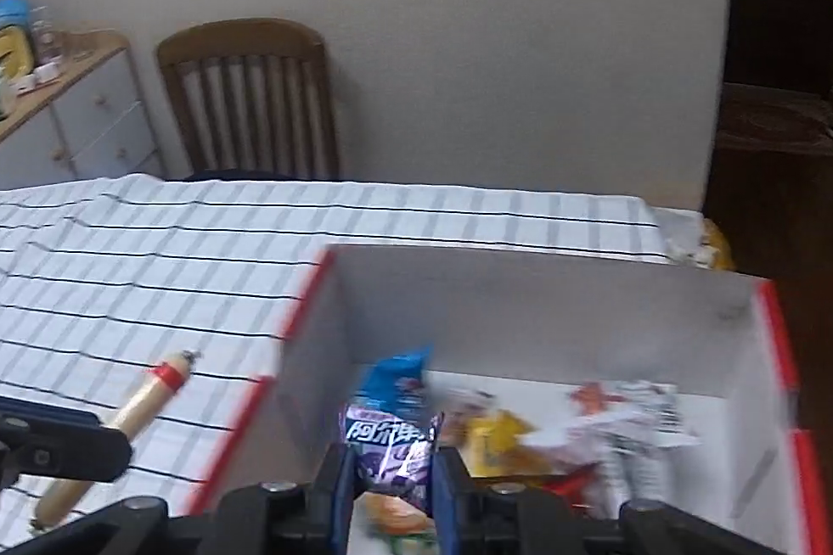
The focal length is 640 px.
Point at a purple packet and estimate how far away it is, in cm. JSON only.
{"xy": [395, 452], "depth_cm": 15.3}
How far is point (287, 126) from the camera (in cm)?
132.3
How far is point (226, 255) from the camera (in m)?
0.606
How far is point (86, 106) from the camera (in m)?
1.184
